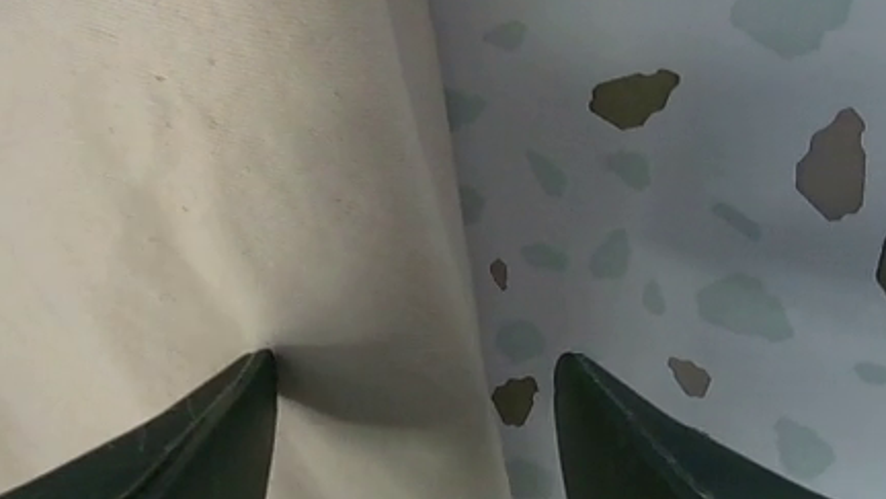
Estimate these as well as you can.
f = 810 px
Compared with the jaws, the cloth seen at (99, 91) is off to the left.
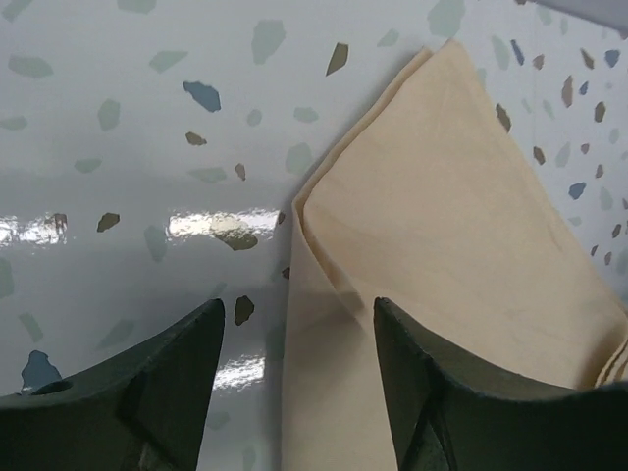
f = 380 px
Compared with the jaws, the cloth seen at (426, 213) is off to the right.
